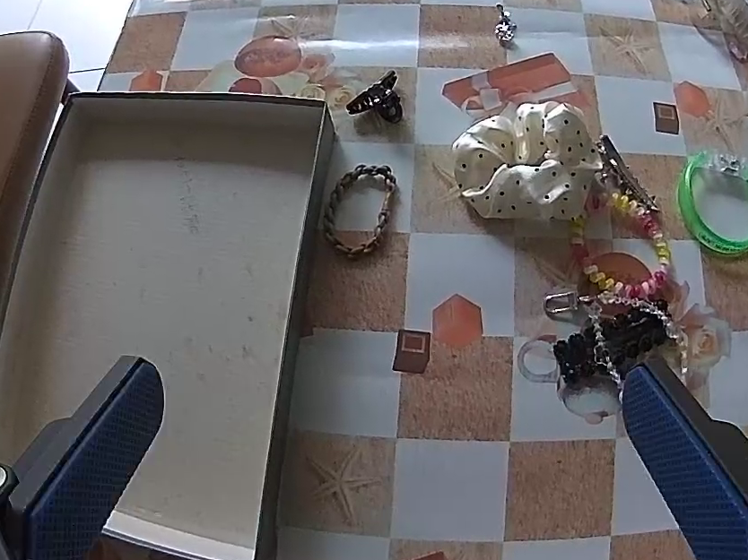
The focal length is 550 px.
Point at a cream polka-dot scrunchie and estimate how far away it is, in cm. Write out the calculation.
Location: (531, 162)
Endpoints: (453, 161), (601, 161)
Apparent size = 601 − 453 = 148 px
Physical size ≈ 9.6 cm
Depth = focal length × physical size ÷ apparent size = 550 × 9.6 ÷ 148 = 35.7 cm
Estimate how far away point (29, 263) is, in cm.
34.1
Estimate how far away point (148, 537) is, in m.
0.269
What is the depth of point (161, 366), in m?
0.324
